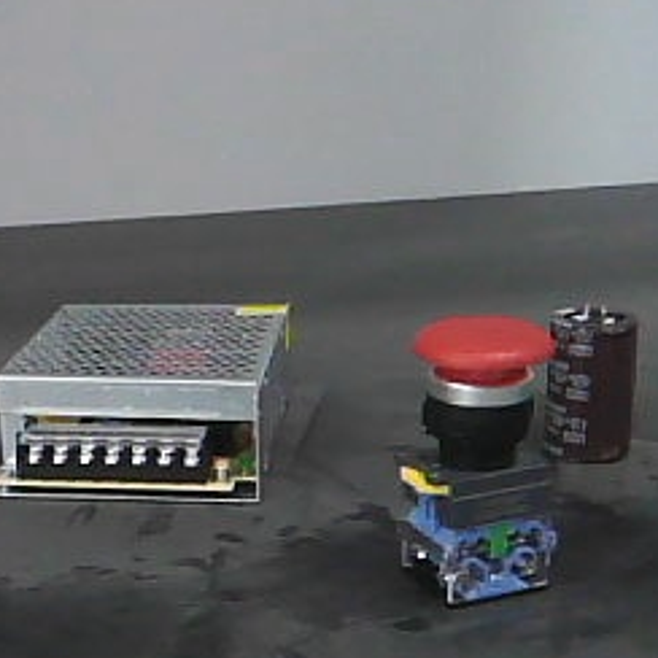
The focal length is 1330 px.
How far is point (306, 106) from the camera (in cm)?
96.0
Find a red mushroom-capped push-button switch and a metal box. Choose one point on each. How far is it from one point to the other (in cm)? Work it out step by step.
Red mushroom-capped push-button switch: at (473, 349), depth ≈ 36.7 cm
Metal box: at (130, 400), depth ≈ 47.0 cm
Gap in the image plane ≈ 9.8 cm
Depth gap = 47.0 - 36.7 = 10.3 cm
Total distance = √(gap in the image plane² + depth gap²) = √(9.8² + 10.3²) = 14.2 cm
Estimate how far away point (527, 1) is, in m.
0.952
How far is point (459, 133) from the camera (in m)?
0.980
